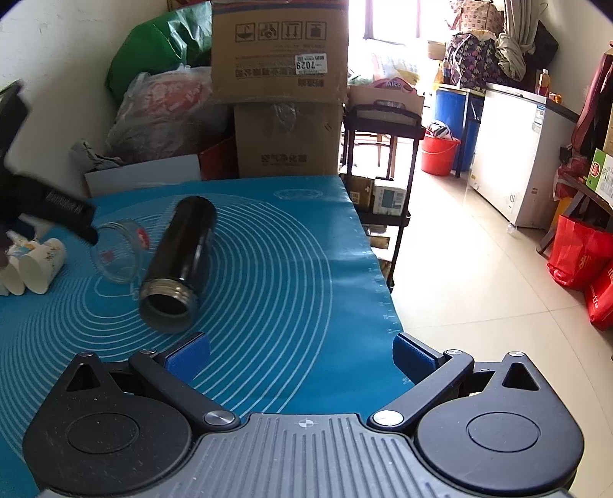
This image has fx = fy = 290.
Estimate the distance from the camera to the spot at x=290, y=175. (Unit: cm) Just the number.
64

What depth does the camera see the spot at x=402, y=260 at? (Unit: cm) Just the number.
111

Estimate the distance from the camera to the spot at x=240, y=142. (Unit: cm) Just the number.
60

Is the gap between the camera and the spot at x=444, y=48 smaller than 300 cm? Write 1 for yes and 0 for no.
1

